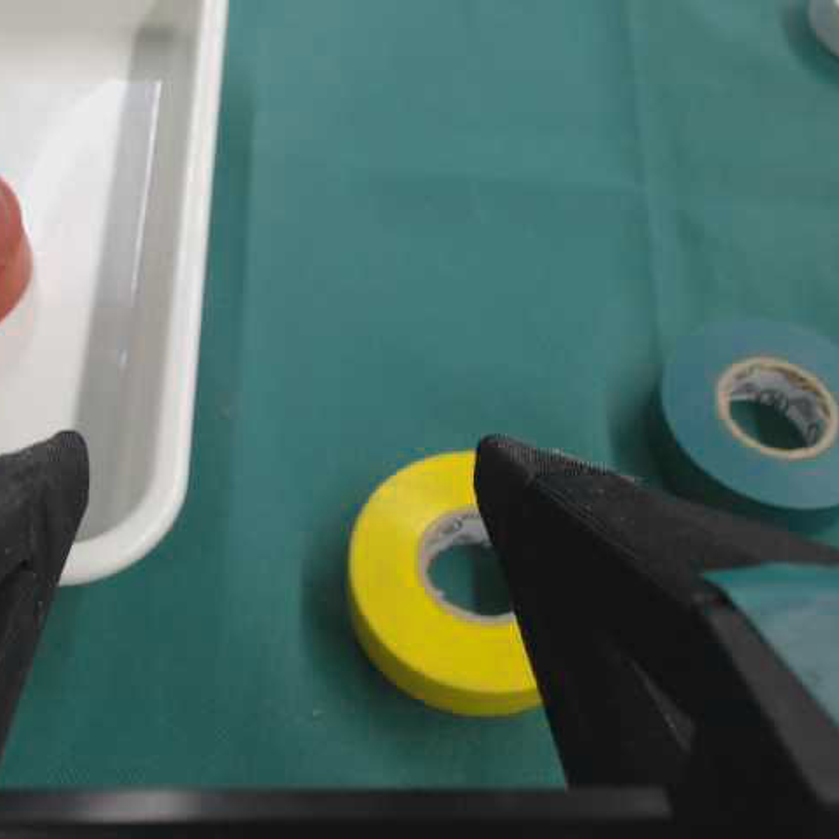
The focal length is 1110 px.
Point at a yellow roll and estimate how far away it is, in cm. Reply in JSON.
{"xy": [408, 596], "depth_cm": 30.5}
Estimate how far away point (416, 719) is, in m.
0.31
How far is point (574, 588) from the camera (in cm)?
12.8
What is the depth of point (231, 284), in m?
0.39
